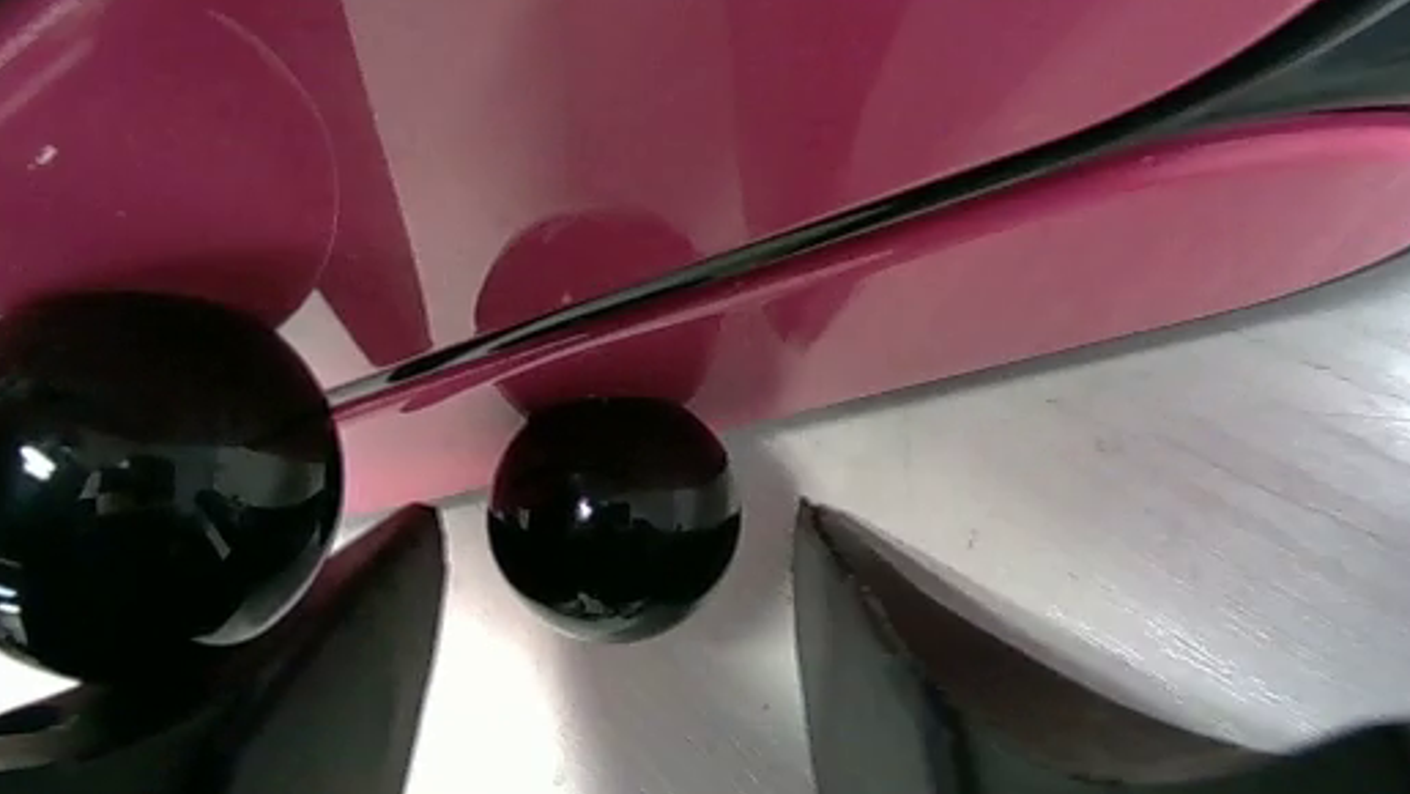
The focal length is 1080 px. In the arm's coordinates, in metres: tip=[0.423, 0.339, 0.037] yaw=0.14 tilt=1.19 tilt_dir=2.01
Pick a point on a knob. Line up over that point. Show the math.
Knob: at (611, 521)
Where the gripper would land: (687, 541)
Error right in the image ≈ 0.022 m (as if seen from straight overhead; perspective puts the point's pixel left of the landing spot)
Error up in the image ≈ -0.002 m
Image right, in the arm's axes = (cos(yaw), sin(yaw)) = (cos(0.14), sin(0.14)) = (0.990, 0.140)
Image up, in the arm's axes = (-sin(yaw), cos(yaw)) = (-0.140, 0.990)
Move = error right × image right + error up × image up = 0.022 × (0.990, 0.140) + (-0.002) × (-0.140, 0.990) = (0.022, 0.001) m
Target = tip + move = (0.423, 0.339) + (0.022, 0.001) = (0.445, 0.340) m
Length of the move = √(0.022² + 0.001²) = 0.022 m
Lined up before moving (within 0.02 m)? 0.022 ≥ 0.02, so no
